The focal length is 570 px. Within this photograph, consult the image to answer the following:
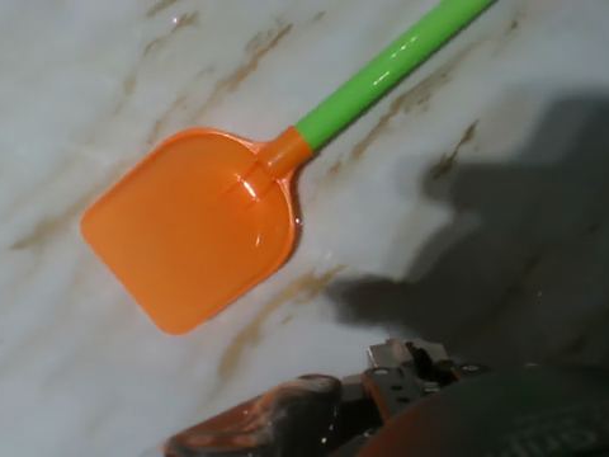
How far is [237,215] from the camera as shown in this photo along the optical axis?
0.348 meters

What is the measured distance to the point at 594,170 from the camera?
0.366 metres

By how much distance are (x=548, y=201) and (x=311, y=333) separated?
0.173 meters

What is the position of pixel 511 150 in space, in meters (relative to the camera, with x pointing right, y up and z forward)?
(0.132, 0.050, 0.366)

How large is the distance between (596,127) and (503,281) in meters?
0.114

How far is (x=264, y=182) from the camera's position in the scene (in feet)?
1.126

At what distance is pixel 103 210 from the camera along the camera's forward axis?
1.146 feet

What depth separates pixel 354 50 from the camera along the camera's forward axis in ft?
1.195

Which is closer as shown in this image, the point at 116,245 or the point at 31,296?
the point at 116,245

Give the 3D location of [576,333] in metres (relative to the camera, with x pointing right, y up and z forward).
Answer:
(0.174, -0.067, 0.368)

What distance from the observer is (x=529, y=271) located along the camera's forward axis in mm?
368

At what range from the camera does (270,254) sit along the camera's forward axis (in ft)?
1.148

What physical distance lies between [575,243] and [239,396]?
0.236 metres

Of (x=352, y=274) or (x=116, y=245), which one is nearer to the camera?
(x=116, y=245)

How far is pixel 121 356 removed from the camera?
1.208ft

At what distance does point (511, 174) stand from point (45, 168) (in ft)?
0.972

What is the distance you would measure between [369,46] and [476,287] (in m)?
0.168

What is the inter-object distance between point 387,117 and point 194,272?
155mm

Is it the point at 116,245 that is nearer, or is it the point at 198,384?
the point at 116,245

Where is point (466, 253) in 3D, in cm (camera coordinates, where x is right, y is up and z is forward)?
(10.4, -1.6, 36.8)

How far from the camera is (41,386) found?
0.368 m
